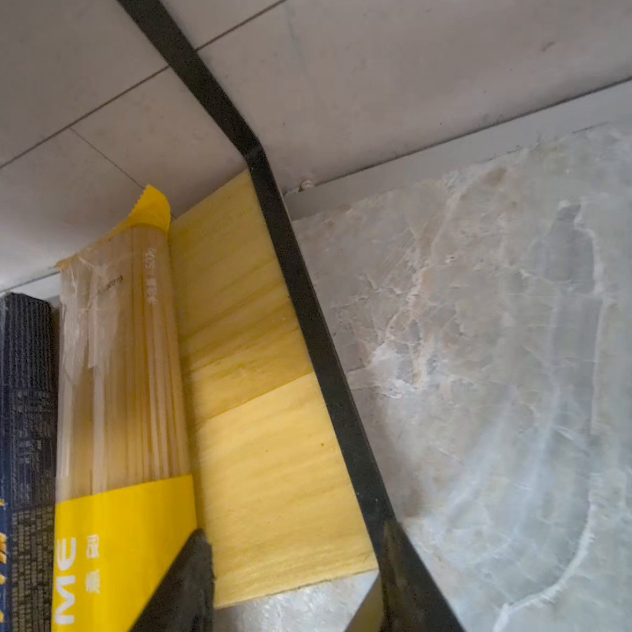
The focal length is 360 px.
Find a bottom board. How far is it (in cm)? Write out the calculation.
Position in the image: (265, 436)
Endpoints: (194, 206), (297, 588)
Size in the image = sqrt((297 - 194)^2 + (588 - 206)^2) = 396 px
Actual size ≈ 19.4 cm
Distance = focal length * actual size / size in the image = 360 * 19.4 / 396 = 17.6 cm
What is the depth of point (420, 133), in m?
0.185
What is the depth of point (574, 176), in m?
0.150
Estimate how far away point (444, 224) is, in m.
0.170
